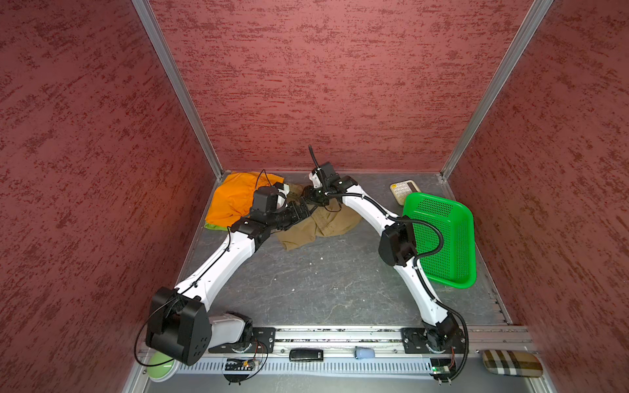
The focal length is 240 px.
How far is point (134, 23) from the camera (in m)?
0.720
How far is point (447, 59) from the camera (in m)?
0.858
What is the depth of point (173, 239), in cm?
90.7
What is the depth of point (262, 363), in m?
0.696
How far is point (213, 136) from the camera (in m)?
1.123
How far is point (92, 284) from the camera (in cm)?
58.3
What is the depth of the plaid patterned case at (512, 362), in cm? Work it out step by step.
Actual size ≈ 17.6 cm
Endpoints: (481, 359), (543, 365)
Apparent size = √((543 - 481)² + (365 - 359)²) = 62 px
Distance = focal length · actual size / apparent size = 240 · 17.6 / 62 = 68.1 cm
